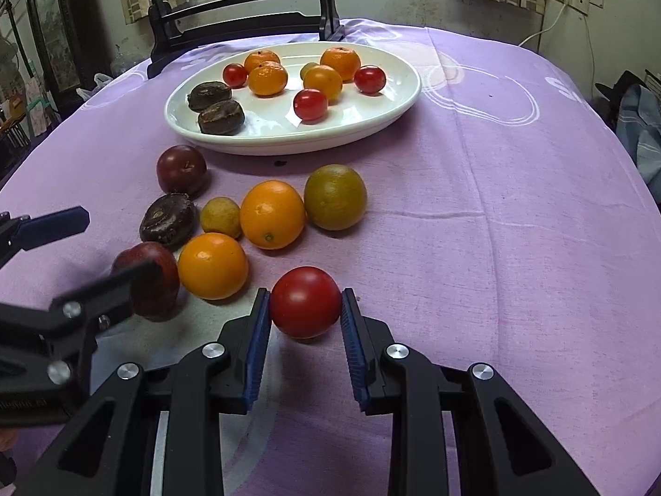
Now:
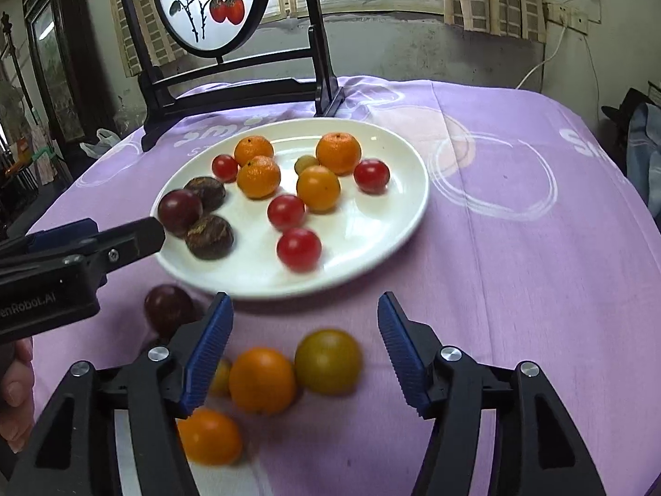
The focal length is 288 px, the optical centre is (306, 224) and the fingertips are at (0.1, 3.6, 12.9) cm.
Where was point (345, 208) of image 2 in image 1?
[346, 103]
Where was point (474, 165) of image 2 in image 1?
[462, 84]
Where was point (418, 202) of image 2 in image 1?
[410, 93]
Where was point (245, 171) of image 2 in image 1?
[256, 71]
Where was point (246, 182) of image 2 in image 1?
[256, 81]
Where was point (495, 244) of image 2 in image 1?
[481, 137]
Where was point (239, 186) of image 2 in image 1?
[248, 86]
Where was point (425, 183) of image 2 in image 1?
[416, 82]
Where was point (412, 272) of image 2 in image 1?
[407, 145]
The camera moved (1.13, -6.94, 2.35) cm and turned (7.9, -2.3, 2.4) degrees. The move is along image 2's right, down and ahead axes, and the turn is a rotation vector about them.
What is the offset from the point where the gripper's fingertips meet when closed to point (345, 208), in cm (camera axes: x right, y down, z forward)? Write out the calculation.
In image 1: (346, 103)
Lens distortion: too large to triangulate
Estimated depth ≈ 25.0 cm
Right of the camera = (x − centre x) × depth / focal length = (345 − 306) × 25.0 / 288 = 3.4 cm
Down from the camera = (y − centre y) × depth / focal length = (208 − 224) × 25.0 / 288 = -1.4 cm
From the fingertips = (right, down, depth) − fingertips = (3.4, -1.4, 25.0) − (0.1, 3.6, 12.9) = (3.3, -5.0, 12.1) cm
Between the fingers? no
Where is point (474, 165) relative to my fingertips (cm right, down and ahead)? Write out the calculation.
In image 1: (462, 84)
Lens distortion: too large to triangulate
Estimated depth ≈ 25.9 cm
Right of the camera ≈ 17.5 cm
Down from the camera ≈ -6.1 cm
From the fingertips = (right, down, depth) − fingertips = (17.5, -6.1, 25.9) − (0.1, 3.6, 12.9) = (17.4, -9.7, 13.0) cm
Between the fingers? no
